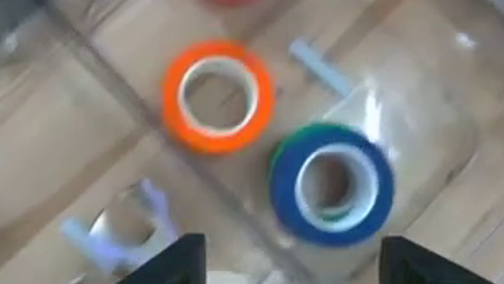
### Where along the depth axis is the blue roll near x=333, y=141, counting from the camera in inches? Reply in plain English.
11 inches.

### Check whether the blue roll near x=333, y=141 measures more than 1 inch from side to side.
yes

